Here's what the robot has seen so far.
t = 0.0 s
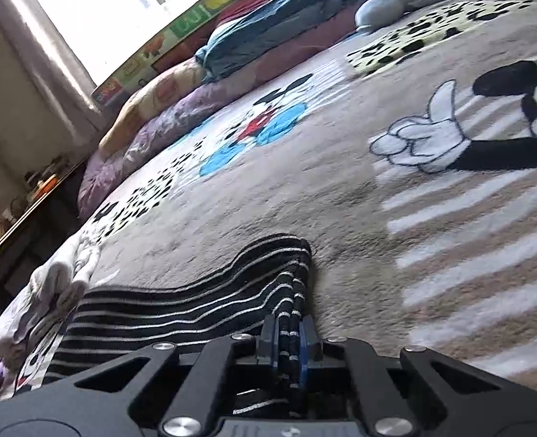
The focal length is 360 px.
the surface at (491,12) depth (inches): 13
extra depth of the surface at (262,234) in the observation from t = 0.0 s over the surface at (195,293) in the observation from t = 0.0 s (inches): 2
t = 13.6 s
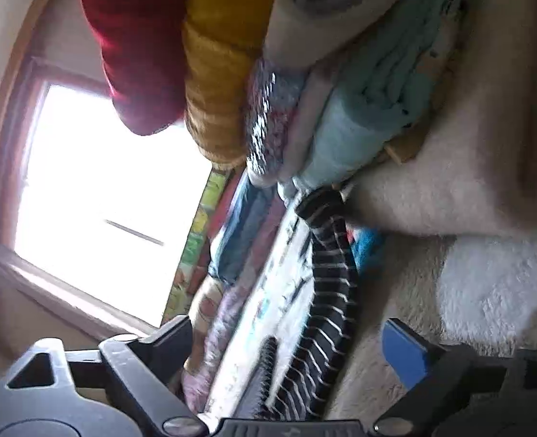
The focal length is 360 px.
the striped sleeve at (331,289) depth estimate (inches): 10
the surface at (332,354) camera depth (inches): 8
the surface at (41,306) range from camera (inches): 77
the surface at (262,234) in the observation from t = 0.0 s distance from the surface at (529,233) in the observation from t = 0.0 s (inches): 7
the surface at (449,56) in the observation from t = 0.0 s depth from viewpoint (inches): 12
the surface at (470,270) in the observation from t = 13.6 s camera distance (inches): 4
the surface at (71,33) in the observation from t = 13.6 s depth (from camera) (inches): 67
